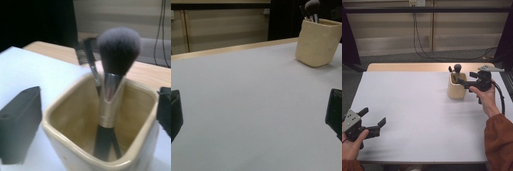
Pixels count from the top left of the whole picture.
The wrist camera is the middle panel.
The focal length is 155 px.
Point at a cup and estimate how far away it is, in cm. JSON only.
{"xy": [318, 43], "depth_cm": 37.0}
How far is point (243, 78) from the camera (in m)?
0.35
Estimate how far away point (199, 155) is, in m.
0.19
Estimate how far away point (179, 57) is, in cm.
48.0
